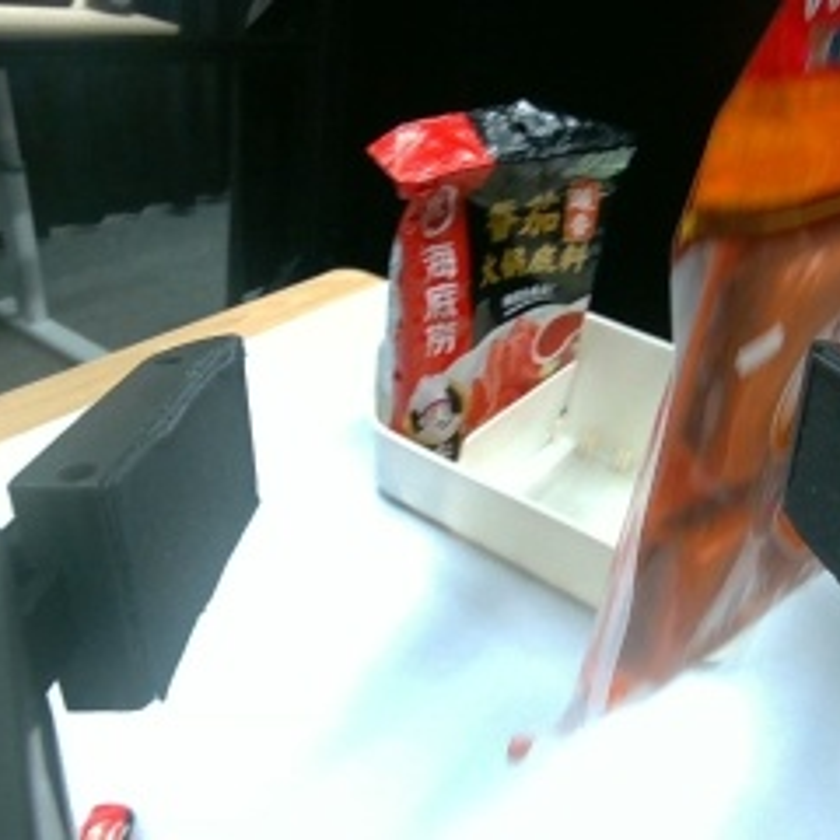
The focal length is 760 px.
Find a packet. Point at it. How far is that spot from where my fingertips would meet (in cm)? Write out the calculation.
Where the fingertips would meet: pixel (505, 387), depth ≈ 10.8 cm
Packet: pixel (505, 169), depth ≈ 35.6 cm
Forward = object depth − fingertip depth = 35.6 − 10.8 = 24.8 cm
Right of the fingertips ≈ 1.1 cm
Down from the fingertips ≈ -11.3 cm
Distance = √(forward² + right² + down²) = √(24.8² + 1.1² + (-11.3)²) = 27.3 cm
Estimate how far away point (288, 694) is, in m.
0.314
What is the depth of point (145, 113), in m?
2.303
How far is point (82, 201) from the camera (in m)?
2.284
